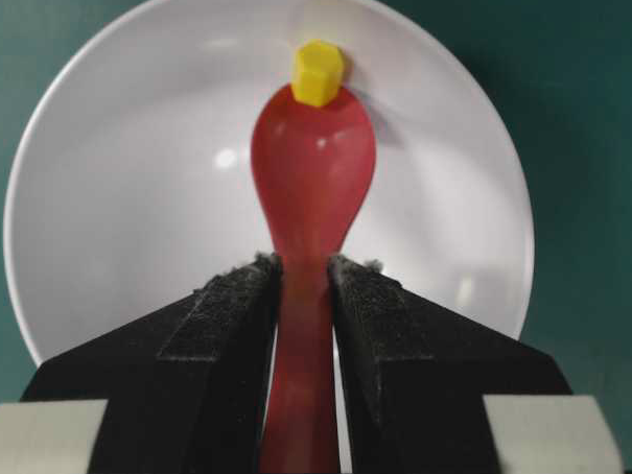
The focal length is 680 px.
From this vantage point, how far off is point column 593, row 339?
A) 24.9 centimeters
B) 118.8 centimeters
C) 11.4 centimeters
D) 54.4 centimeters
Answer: A
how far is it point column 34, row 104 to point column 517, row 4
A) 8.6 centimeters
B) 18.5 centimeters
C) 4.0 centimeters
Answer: B
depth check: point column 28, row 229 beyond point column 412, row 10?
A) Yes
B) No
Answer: B
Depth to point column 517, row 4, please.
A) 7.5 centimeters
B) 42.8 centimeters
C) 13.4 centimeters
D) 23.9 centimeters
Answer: D
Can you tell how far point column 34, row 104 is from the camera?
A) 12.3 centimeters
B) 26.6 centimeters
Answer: B
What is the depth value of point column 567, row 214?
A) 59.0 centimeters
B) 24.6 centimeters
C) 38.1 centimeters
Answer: B
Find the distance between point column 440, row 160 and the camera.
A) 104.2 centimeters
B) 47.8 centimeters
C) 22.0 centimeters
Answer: C
